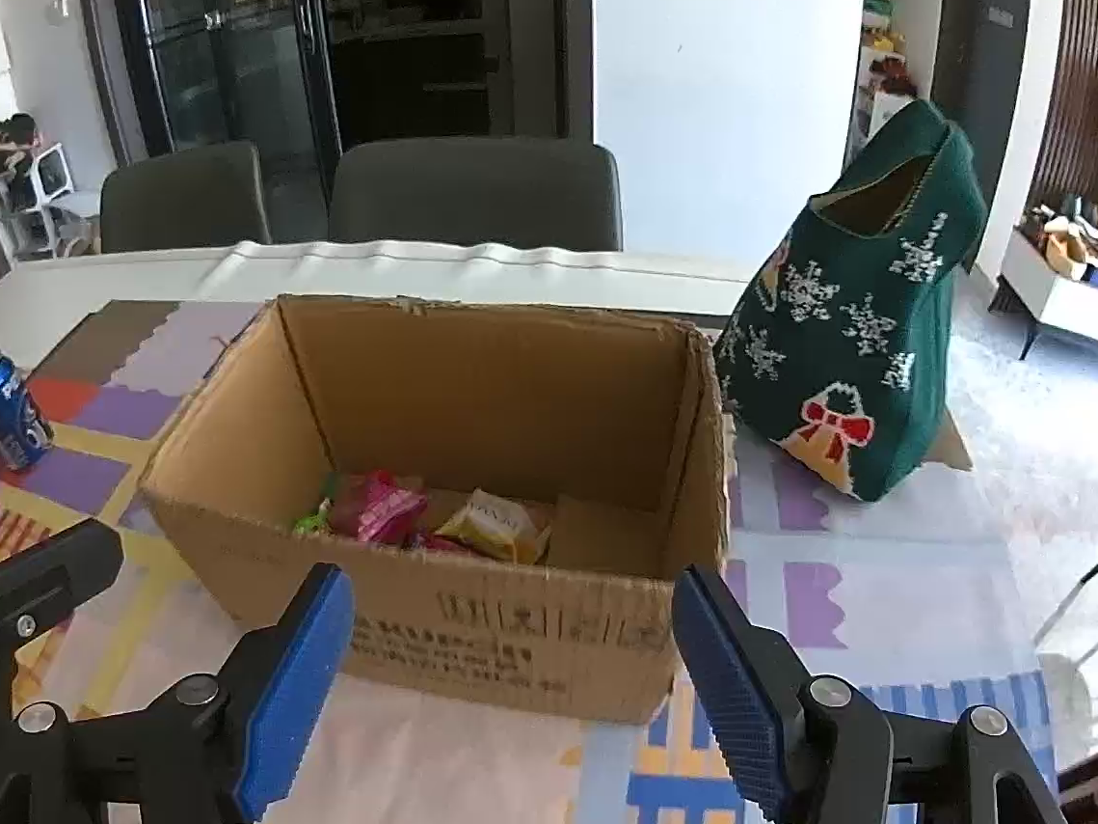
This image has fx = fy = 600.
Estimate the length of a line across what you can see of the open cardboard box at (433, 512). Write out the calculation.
Physical size ≈ 19.4 cm
Edges: (420, 690), (449, 302)
Apparent size = sqrt((449 - 420)^2 + (690 - 302)^2) = 389 px
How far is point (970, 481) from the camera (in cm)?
36.3
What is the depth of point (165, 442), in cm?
22.7
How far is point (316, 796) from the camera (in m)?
0.244
